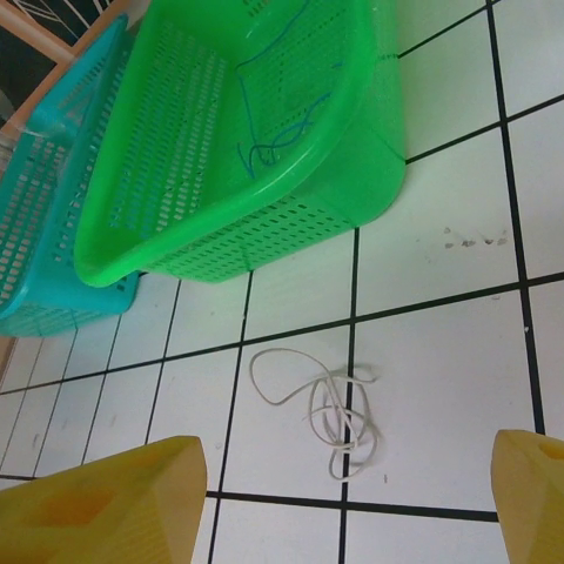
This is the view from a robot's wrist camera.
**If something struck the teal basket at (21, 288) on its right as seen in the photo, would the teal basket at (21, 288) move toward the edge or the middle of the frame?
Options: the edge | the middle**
the edge

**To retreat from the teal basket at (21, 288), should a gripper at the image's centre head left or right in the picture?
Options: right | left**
right

